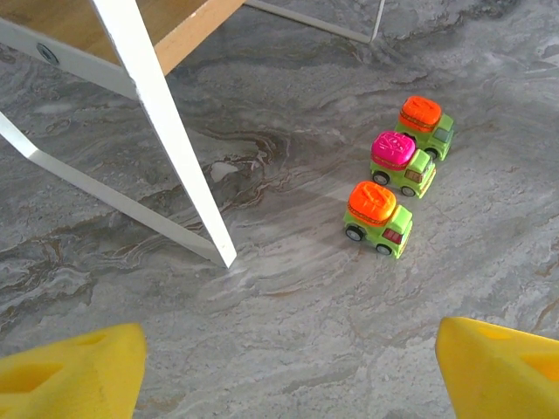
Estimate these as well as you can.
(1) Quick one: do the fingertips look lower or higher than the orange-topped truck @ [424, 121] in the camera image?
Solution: lower
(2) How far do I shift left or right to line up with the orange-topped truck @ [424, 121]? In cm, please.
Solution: right by 10.5 centimeters
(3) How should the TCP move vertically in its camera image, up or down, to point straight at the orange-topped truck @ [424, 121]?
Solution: up
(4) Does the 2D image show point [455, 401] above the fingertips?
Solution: no
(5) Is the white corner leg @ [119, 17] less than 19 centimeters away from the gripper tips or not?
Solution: yes
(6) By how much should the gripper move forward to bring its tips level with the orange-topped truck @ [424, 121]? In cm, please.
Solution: 20.1 centimeters
